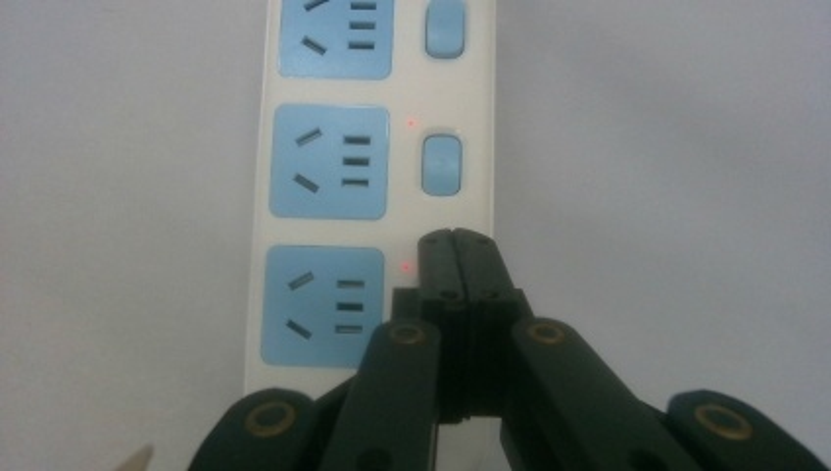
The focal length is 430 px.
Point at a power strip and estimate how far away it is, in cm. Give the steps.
Location: (377, 152)
Opposite edges: (255, 190), (491, 204)
Apparent size = sqrt((491 - 255)**2 + (204 - 190)**2) = 236 px
Physical size ~ 6.9 cm
Depth = focal length * physical size / apparent size = 430 * 6.9 / 236 = 12.6 cm
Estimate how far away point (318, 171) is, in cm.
12.5
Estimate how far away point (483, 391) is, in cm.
8.0
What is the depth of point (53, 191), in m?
0.153
